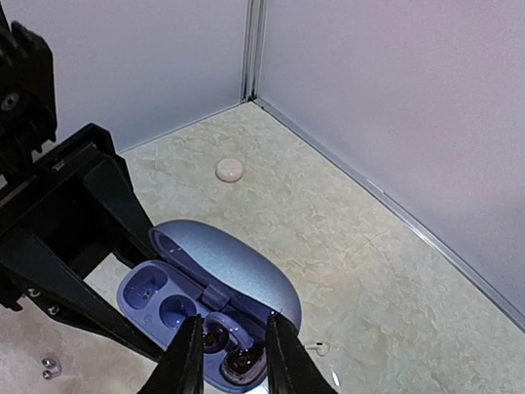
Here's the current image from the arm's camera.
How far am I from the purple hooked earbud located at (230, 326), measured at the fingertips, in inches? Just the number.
0.5
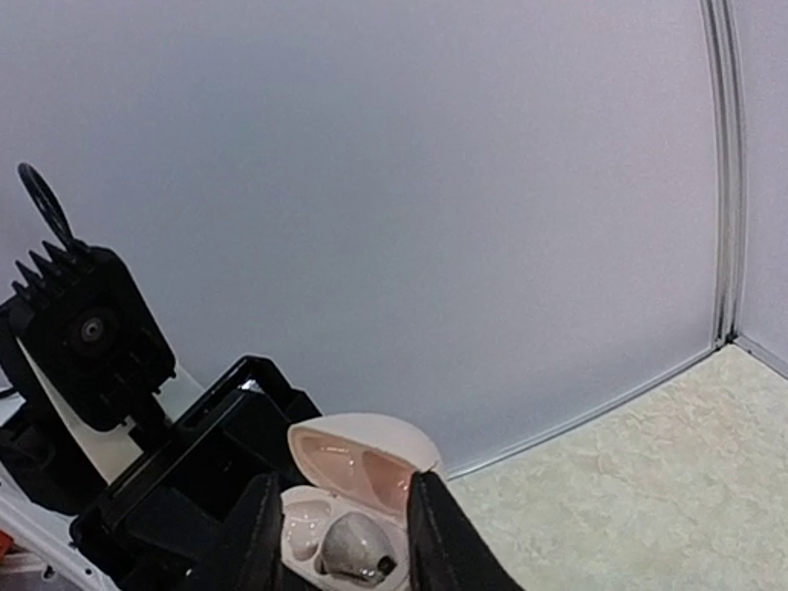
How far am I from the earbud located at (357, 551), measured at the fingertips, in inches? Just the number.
0.5
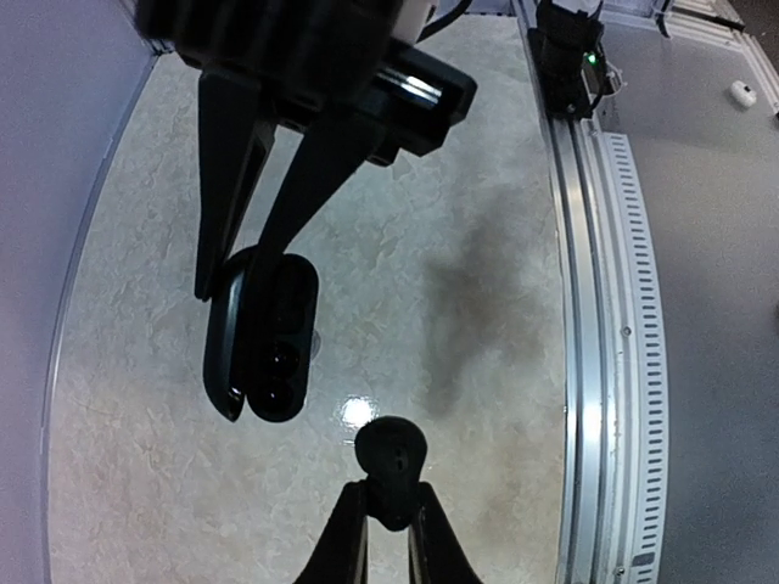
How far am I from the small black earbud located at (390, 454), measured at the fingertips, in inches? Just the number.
0.8
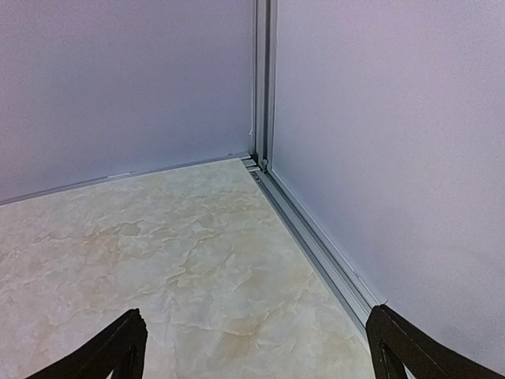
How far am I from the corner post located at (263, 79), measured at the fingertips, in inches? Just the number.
16.6
